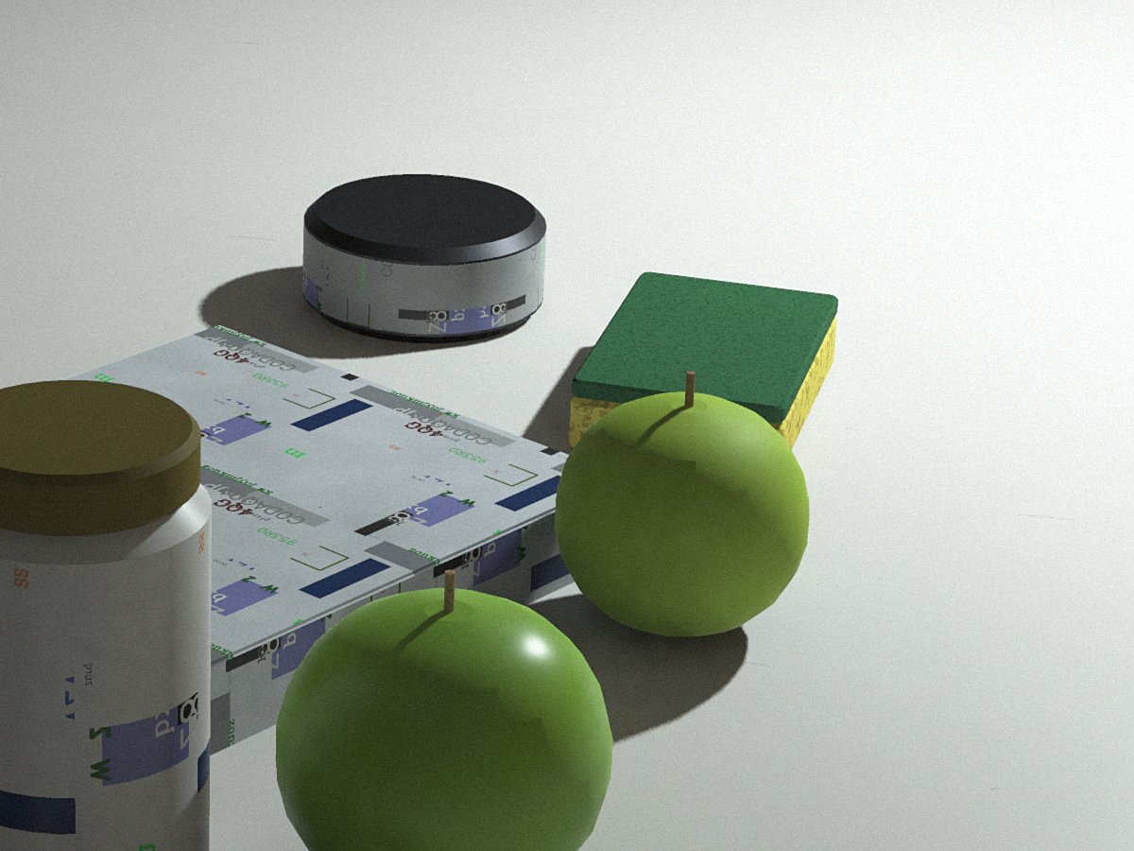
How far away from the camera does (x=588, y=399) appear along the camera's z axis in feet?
3.731

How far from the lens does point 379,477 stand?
105.2 cm

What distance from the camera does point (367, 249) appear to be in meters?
1.215

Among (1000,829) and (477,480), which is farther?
(477,480)

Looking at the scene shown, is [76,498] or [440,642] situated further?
[440,642]

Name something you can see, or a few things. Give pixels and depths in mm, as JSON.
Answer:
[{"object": "can", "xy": [423, 258], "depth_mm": 1211}]

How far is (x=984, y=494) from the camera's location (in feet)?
3.704

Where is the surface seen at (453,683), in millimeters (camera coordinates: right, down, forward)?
(-27, 61, 839)

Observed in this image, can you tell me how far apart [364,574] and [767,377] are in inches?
7.99

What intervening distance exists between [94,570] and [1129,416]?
1.618ft

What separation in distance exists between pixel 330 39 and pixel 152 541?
76.9 cm

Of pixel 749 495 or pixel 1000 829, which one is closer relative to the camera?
pixel 1000 829

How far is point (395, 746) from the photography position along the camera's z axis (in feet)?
2.740

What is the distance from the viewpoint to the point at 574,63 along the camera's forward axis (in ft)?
5.032

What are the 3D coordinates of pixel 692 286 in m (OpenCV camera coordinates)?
(0.043, -0.048, 1.218)

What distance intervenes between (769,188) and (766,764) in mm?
475

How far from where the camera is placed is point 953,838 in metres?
0.923

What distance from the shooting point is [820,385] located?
1.198 m
